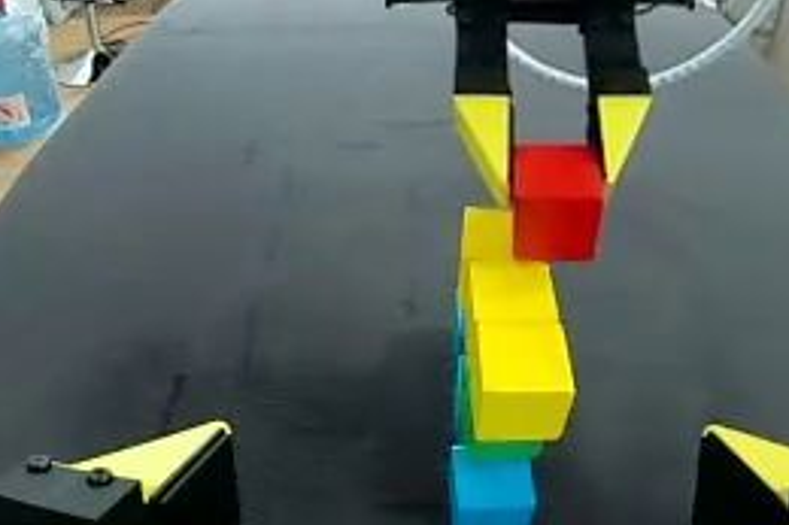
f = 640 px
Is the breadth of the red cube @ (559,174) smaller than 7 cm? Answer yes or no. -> yes
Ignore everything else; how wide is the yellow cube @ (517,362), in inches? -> 1.3 in
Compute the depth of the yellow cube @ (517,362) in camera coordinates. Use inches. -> 8.1 in from the camera.
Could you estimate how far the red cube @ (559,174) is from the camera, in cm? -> Looks like 22.0 cm.
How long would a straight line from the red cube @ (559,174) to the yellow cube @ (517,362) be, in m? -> roughly 0.066 m
